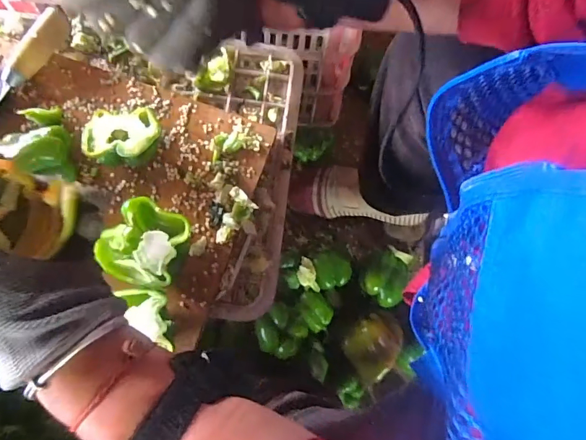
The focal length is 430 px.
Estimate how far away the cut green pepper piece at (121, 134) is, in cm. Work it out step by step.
Edge pixels: (81, 137), (161, 137)
Actual size ≈ 8.5 cm
Size in pixels = 161 − 81 = 80 px
Depth = focal length × actual size / size in pixels = 430 × 8.5 / 80 = 45.7 cm
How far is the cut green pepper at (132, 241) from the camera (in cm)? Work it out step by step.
Edge pixels: (156, 204), (114, 284)
Actual size ≈ 9.1 cm
Size in pixels = √((156 − 114)² + (284 − 204)²) = 90 px
Depth = focal length × actual size / size in pixels = 430 × 9.1 / 90 = 43.5 cm
